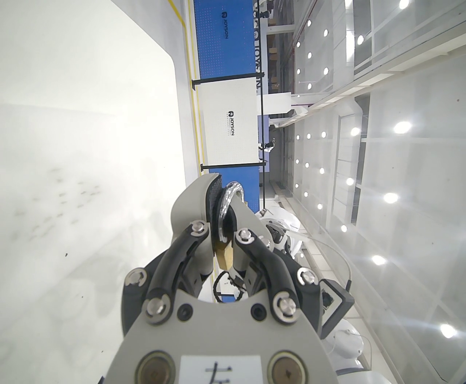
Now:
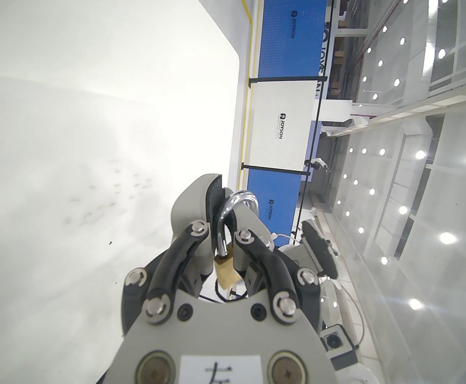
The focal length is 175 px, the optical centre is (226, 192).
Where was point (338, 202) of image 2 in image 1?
[296, 185]
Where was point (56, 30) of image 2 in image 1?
out of view
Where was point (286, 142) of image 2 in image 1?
[238, 138]
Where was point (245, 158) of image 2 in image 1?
[202, 158]
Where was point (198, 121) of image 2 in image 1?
[140, 124]
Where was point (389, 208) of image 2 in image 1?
[338, 182]
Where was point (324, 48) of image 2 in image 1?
[258, 46]
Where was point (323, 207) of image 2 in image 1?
[284, 193]
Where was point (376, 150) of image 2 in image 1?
[318, 134]
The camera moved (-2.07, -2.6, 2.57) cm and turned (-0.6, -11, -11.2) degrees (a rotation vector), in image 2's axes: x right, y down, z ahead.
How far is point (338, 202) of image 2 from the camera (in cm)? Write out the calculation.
Match in image 1: (296, 185)
Lens distortion: small
With the camera's turn undone = (296, 185) rotated by (0.6, 11, 11.2) degrees = (339, 201)
Shift in x = 339 − 338 = 1 px, too small to triangulate
Estimated depth ≈ 690.7 cm
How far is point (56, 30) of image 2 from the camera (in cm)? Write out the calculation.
Match in image 1: out of view, so can't triangulate
Estimated depth ≈ 12.5 cm
